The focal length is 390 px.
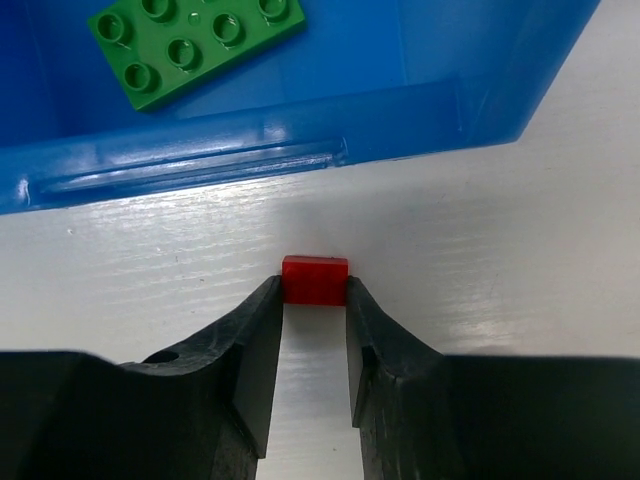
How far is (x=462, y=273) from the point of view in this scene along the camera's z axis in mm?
148

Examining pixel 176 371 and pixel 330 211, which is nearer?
pixel 176 371

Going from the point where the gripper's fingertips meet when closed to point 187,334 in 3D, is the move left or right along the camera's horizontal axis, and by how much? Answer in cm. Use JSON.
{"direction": "left", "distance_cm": 5.0}

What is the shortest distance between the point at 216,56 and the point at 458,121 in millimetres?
82

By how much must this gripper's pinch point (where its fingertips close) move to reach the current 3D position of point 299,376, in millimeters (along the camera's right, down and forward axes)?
(-6, 37, 8)

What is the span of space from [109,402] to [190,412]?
0.062 ft

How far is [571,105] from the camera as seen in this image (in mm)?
137

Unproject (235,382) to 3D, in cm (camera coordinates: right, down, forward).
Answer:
(-2.0, 3.2, 8.5)

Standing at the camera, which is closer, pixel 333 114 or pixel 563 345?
pixel 333 114

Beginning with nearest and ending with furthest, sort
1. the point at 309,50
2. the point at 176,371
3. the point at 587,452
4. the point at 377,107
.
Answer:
the point at 587,452
the point at 176,371
the point at 377,107
the point at 309,50

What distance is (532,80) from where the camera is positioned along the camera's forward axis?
74 mm

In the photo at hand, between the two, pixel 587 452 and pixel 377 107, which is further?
pixel 377 107

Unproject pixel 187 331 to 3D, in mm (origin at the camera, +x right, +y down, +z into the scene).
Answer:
(-56, 37, 155)

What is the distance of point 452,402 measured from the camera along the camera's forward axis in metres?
0.037

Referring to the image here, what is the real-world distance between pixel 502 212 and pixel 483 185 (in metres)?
0.013

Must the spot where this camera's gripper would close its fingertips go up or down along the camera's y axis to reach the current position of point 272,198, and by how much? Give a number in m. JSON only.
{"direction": "up", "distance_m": 0.033}

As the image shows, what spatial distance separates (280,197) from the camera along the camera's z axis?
0.145 metres

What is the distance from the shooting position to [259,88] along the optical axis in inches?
5.31

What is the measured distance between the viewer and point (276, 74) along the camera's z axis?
134 mm

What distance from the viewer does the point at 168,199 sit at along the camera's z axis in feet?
0.477

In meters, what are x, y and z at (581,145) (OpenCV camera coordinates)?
(0.091, -0.033, 0.139)

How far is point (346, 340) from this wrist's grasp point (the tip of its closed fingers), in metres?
0.025

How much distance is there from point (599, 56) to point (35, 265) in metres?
0.221

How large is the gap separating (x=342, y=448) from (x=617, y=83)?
0.173 metres

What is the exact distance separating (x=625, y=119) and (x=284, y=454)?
184 mm

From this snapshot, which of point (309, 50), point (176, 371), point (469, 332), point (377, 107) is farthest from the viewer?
point (469, 332)

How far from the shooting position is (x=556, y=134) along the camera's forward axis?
5.47 inches
